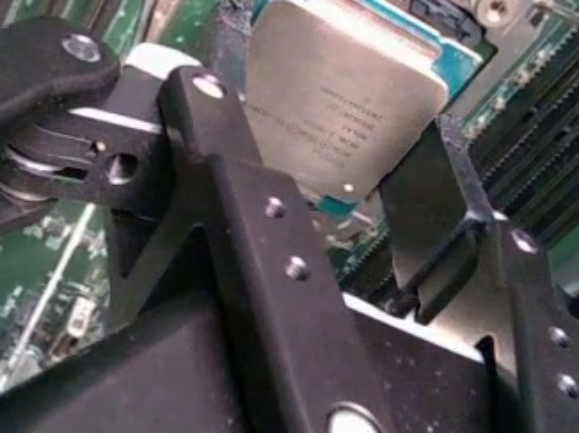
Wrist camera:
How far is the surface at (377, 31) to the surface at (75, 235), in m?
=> They're about 0.104 meters apart.
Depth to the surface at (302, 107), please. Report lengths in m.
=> About 0.147 meters.
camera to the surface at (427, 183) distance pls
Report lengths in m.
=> I'd estimate 0.142 meters.
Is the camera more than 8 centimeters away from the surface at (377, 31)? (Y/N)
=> Y
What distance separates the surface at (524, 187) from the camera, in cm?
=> That's 17.7 centimeters.
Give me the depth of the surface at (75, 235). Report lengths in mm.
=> 195 millimeters.
